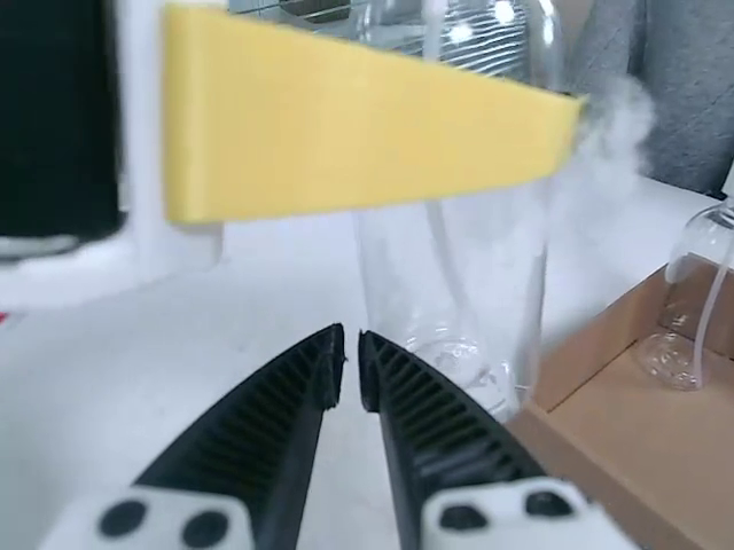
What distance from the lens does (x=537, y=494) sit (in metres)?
0.079

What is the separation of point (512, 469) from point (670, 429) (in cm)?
20.9

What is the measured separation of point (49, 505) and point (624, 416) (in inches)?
10.78

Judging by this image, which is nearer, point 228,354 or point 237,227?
point 228,354

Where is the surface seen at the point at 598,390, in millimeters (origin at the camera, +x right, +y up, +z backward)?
(115, -60, -273)

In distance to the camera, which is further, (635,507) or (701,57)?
(701,57)

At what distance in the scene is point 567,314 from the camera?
31.8cm

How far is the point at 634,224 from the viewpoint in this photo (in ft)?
1.290

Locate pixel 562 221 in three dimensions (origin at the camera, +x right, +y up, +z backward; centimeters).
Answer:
(14.1, 4.1, -39.9)

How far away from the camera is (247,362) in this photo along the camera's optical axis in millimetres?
294

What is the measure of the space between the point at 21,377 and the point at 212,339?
4.12 inches

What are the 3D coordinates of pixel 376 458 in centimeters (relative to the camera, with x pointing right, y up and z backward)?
(-0.1, -8.7, -24.5)

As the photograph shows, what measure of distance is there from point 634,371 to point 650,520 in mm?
84

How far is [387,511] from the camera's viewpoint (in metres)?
0.225

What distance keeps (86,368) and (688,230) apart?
31.8cm

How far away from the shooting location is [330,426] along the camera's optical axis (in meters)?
0.260

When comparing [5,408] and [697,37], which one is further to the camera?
[697,37]

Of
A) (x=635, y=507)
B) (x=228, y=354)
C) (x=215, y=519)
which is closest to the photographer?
(x=215, y=519)

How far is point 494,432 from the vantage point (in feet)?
0.313

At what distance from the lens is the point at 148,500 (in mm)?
74

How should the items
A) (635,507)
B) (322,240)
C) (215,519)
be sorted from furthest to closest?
(322,240) > (635,507) > (215,519)

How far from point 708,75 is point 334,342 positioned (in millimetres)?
404

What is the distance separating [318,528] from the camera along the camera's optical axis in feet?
0.722
